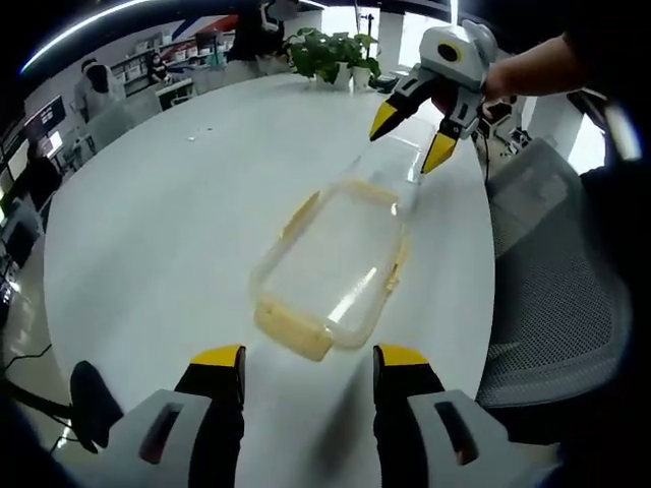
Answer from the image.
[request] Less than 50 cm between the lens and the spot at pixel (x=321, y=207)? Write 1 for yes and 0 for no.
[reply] 1
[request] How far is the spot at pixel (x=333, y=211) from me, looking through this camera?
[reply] Roughly 24.1 cm
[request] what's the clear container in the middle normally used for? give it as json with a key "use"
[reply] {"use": "storing food or other small items"}
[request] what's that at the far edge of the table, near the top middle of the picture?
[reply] it's a leafy green plant in a white pot.
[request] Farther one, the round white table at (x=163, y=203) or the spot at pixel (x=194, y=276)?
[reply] The round white table at (x=163, y=203)
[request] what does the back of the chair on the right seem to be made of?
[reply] dark mesh fabric
